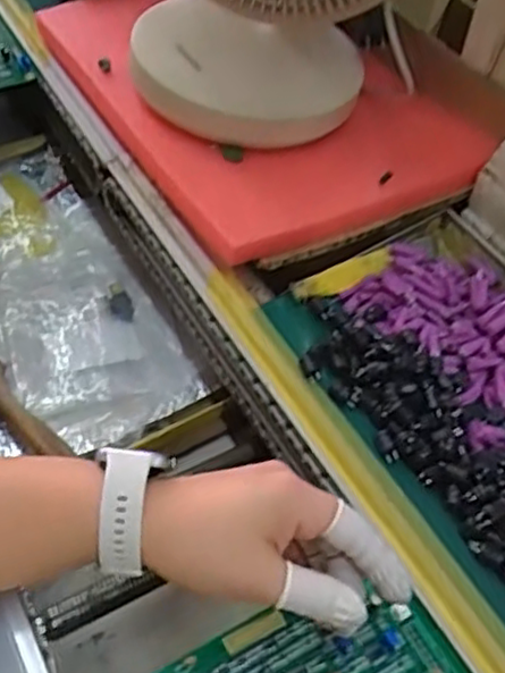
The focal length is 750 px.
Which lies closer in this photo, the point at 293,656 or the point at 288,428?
the point at 293,656

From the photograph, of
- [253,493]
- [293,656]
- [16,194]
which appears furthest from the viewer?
[16,194]

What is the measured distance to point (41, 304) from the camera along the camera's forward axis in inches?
23.88

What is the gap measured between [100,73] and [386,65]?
24.0 centimetres

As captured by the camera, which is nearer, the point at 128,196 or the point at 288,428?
the point at 288,428

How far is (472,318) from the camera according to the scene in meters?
0.542

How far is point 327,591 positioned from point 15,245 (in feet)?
1.365

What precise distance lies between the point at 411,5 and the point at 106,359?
520mm

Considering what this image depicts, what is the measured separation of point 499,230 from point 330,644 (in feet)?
1.126

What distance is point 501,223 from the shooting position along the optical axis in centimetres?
60.4

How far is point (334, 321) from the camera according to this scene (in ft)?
1.715

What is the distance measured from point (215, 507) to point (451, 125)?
0.384 meters

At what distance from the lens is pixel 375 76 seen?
2.076ft

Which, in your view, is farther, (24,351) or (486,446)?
(24,351)

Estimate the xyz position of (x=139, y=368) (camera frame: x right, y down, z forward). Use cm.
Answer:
(-8.8, 2.4, 57.8)

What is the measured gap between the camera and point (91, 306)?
23.96 inches

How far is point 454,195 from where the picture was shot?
1.985ft

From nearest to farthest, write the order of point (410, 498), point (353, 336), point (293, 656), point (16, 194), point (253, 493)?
1. point (253, 493)
2. point (293, 656)
3. point (410, 498)
4. point (353, 336)
5. point (16, 194)

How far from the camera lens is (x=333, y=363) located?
0.497m

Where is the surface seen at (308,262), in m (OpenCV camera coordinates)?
(0.039, -0.054, 0.550)

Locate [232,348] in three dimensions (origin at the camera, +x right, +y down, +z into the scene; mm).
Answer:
(-15, 8, 519)

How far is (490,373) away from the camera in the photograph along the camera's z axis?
519 millimetres

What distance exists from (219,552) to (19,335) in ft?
0.994
